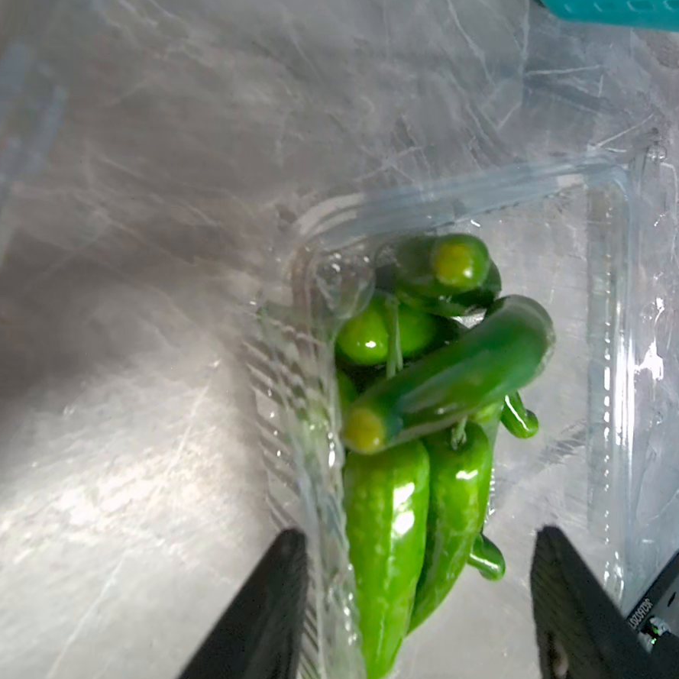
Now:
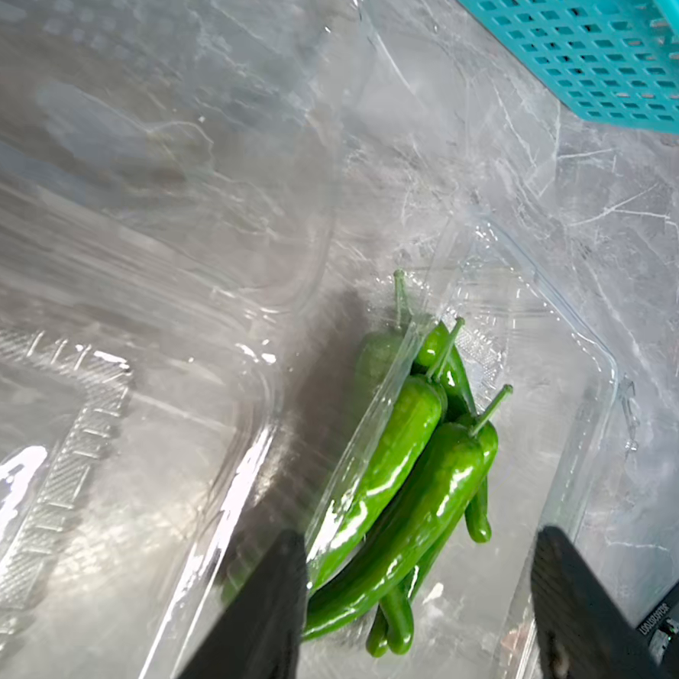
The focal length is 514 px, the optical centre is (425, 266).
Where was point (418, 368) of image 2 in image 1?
moved
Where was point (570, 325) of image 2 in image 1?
[542, 299]
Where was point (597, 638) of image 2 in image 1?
on the gripper
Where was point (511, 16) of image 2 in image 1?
out of view
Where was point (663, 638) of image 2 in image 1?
[649, 639]
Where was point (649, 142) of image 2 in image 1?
[644, 60]
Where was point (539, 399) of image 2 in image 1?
hidden
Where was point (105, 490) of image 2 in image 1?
out of view
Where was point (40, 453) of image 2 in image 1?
out of view
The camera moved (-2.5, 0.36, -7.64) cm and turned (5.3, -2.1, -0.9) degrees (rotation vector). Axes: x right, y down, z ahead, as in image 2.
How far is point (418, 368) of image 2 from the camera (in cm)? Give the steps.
Same point in image 1: it moved, so can't triangulate
Depth by eye ≈ 21.5 cm
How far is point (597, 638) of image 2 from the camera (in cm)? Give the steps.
Same point in image 1: it moves with the camera, so can't triangulate
Depth by eye ≈ 6.7 cm
